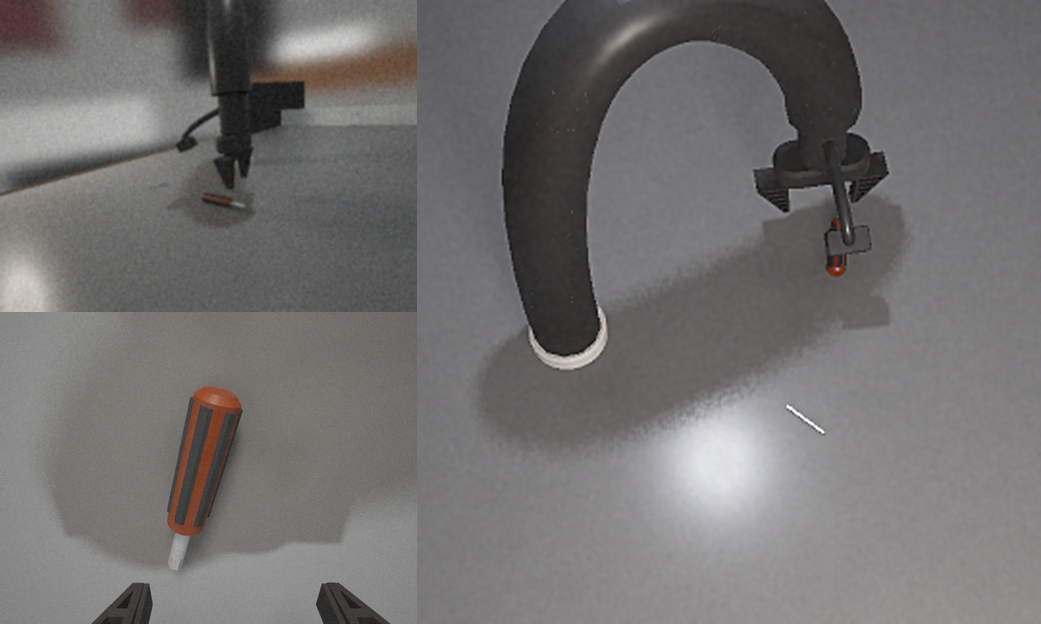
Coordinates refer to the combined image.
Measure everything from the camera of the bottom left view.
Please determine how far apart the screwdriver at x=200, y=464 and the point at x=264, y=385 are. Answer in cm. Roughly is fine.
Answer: 5 centimeters
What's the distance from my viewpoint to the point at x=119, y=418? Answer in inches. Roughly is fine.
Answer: 5 inches
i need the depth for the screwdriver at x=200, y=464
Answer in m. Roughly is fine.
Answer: 0.11 meters
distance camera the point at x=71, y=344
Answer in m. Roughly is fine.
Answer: 0.11 meters
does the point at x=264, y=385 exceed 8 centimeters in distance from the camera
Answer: yep
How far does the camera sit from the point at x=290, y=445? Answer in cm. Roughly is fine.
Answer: 13 centimeters
